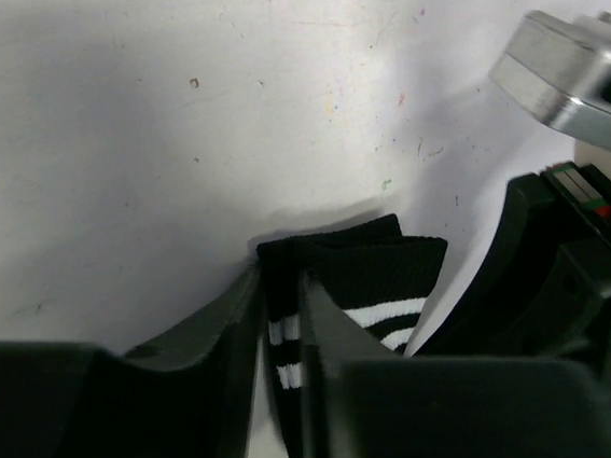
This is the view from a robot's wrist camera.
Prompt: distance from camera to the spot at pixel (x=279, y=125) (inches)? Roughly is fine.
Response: 6 inches.

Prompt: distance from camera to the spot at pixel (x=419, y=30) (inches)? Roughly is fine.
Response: 8 inches.

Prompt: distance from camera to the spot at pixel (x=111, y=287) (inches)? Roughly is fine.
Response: 5 inches.

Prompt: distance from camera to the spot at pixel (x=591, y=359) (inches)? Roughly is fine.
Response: 6 inches.

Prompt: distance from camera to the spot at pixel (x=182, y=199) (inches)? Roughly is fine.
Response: 5 inches.

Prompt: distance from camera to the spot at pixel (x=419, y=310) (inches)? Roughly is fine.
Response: 8 inches.

